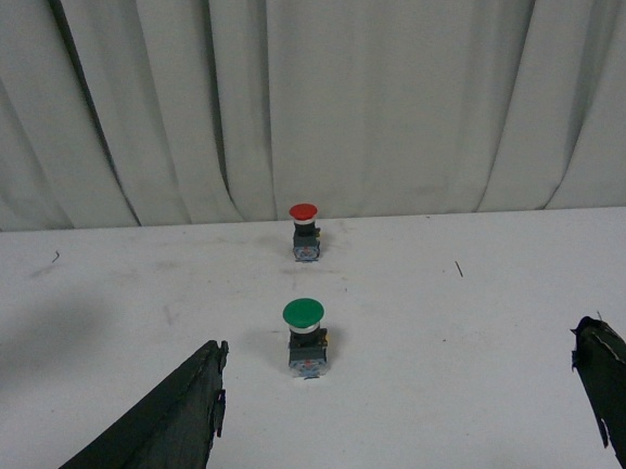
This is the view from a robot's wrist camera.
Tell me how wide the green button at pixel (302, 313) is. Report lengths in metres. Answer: 0.037 m
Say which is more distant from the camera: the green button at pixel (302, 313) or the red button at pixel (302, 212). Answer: the red button
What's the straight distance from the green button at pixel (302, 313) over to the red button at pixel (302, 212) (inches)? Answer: 8.4 in
